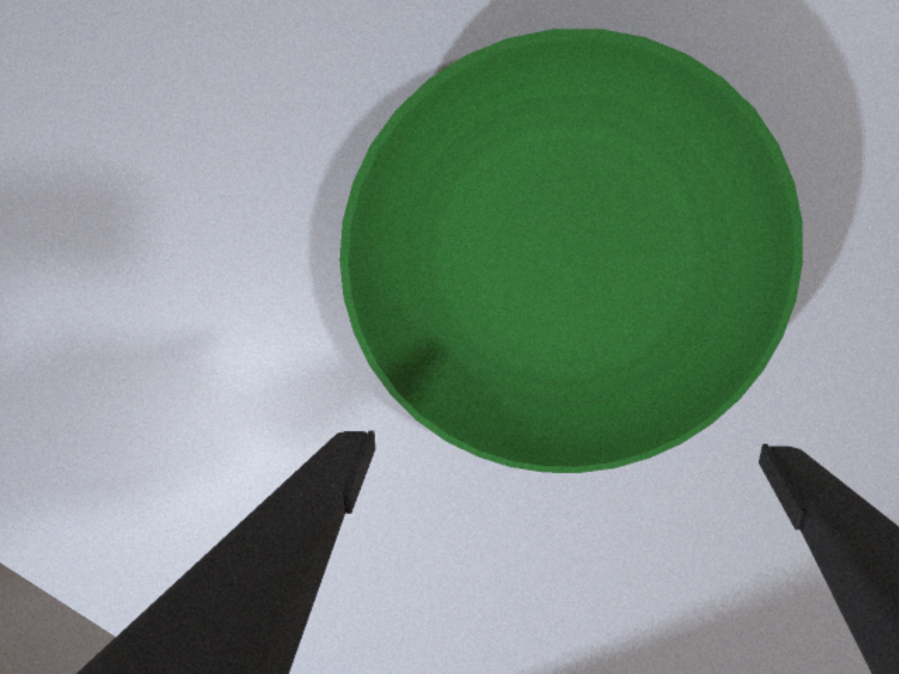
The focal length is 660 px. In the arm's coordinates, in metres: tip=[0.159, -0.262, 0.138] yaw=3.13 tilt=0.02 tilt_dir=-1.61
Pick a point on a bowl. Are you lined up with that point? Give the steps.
Bowl: at (571, 250)
Where the gripper would land: (546, 253)
Error right in the image ~ 0.009 m
Error up in the image ~ 0.001 m
Image right, in the arm's axes = (cos(yaw), sin(yaw)) = (cos(3.13), sin(3.13)) = (-1.000, 0.012)
Image up, in the arm's axes = (-sin(yaw), cos(yaw)) = (-0.012, -1.000)
Move = error right * image right + error up * image up = 0.009 * (-1.000, 0.012) + 0.001 * (-0.012, -1.000) = (-0.009, -0.001) m
Target = tip + move = (0.159, -0.262) + (-0.009, -0.001) = (0.150, -0.263) m
Distance to move = sqrt((-0.009)**2 + (-0.001)**2) = 0.009 m
Lined up (within 0.02 m)? 0.009 < 0.02, so yes
